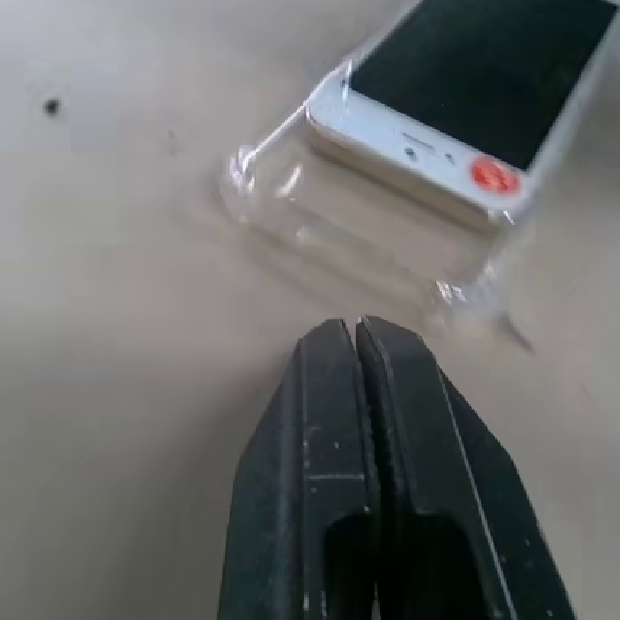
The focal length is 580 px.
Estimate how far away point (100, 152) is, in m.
0.13
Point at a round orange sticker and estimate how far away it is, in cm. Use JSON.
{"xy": [494, 177], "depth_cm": 13.1}
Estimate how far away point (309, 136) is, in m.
0.14
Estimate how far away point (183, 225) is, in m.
0.12
